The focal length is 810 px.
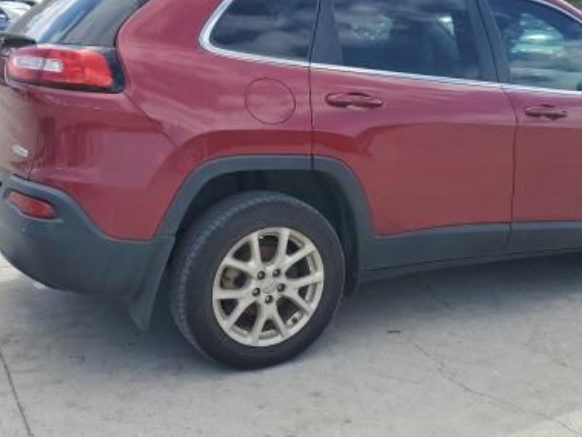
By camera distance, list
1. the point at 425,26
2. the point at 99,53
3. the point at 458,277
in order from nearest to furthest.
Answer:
the point at 99,53 < the point at 425,26 < the point at 458,277

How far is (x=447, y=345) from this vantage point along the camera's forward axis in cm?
392

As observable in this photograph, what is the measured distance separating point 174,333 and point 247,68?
1.42 metres

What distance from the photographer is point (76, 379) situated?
11.6 feet

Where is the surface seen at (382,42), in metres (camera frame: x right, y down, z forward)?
(0.43, -0.83, 3.72)

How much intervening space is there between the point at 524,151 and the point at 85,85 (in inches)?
85.3

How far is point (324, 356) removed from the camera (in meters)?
3.79

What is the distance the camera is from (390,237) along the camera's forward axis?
12.5 ft

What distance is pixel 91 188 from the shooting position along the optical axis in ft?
10.5

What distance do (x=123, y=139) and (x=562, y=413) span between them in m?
2.09

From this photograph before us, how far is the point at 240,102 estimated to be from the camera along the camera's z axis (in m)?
3.35

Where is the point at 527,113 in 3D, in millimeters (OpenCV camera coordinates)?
(1196, -533, 3986)

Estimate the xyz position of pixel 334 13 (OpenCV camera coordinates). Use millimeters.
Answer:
(200, -938, 3637)

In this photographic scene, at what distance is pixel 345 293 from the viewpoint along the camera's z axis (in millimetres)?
3948

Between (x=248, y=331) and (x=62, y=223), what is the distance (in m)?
0.92

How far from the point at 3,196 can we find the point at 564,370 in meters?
2.59

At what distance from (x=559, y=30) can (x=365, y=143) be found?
4.83 feet

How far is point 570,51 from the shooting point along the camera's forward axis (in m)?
4.28

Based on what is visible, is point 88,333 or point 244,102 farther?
point 88,333

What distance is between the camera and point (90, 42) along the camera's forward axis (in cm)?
328

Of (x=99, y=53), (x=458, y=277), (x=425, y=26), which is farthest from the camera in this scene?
(x=458, y=277)

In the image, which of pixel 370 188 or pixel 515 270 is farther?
pixel 515 270

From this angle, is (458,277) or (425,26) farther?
(458,277)
